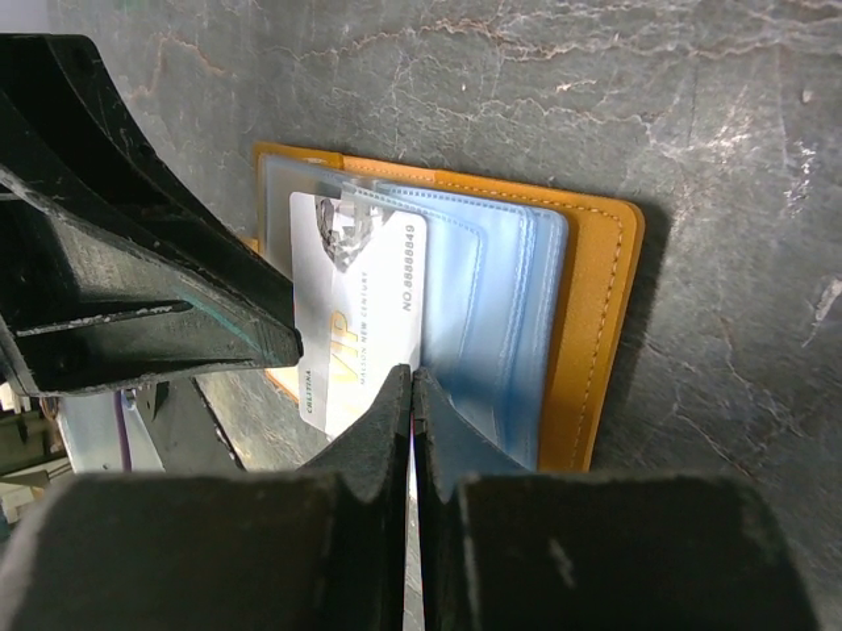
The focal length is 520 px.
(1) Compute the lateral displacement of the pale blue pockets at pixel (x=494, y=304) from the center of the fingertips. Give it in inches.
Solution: right 0.8 inches
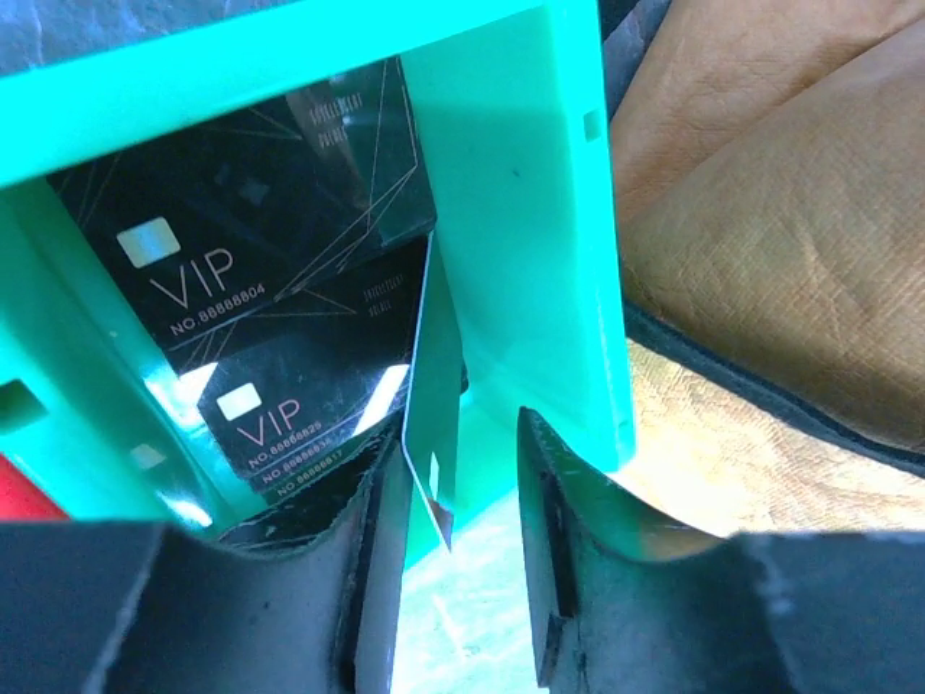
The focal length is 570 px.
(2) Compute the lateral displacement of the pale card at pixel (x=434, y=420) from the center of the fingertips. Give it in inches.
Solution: left 0.3 inches
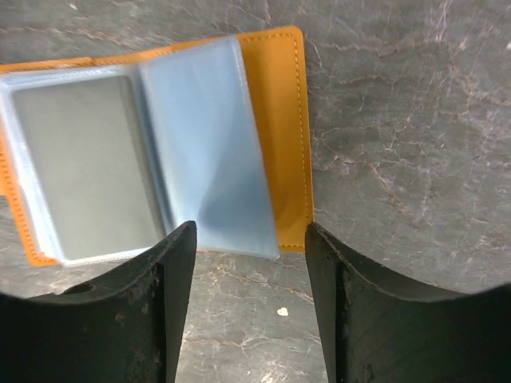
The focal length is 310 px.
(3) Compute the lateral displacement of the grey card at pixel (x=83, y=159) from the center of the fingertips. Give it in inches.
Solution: left 3.2 inches
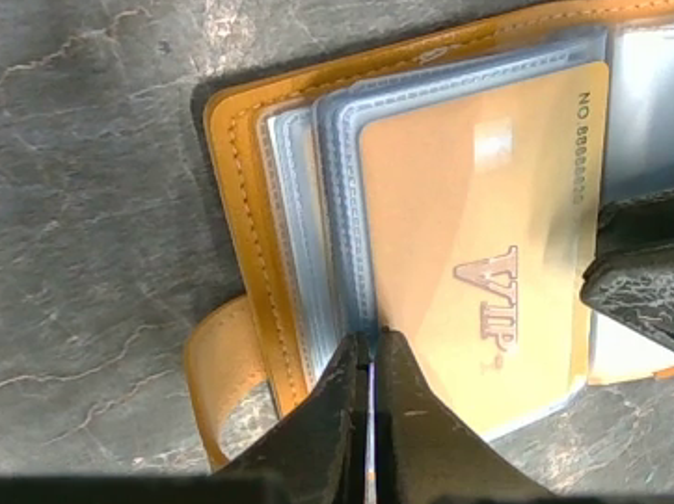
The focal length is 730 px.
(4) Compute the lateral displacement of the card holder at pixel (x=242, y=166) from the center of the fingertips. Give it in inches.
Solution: left 0.9 inches
